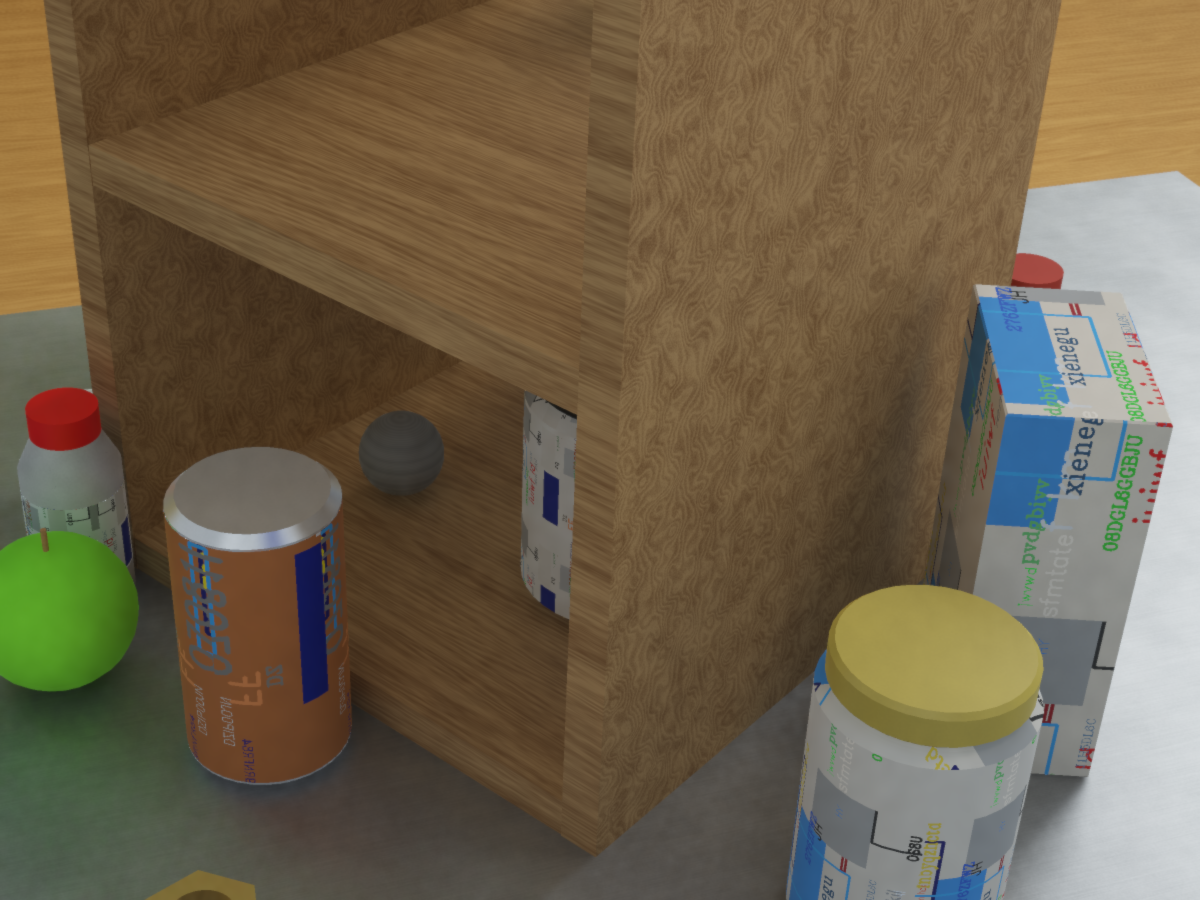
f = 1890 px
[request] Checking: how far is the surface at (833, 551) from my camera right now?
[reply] 78.9 centimetres.
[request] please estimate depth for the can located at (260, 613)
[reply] 69.7 centimetres.
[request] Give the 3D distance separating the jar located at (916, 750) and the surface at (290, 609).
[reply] 23.7 centimetres.
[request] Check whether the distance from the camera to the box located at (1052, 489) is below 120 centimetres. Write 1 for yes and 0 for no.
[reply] 1
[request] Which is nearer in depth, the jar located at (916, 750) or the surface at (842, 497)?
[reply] The jar located at (916, 750).
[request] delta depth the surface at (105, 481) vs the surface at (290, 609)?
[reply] 10.5 centimetres.
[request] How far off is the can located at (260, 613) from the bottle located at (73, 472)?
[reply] 14.9 centimetres.
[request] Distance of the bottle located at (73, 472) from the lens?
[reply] 79.8 centimetres.
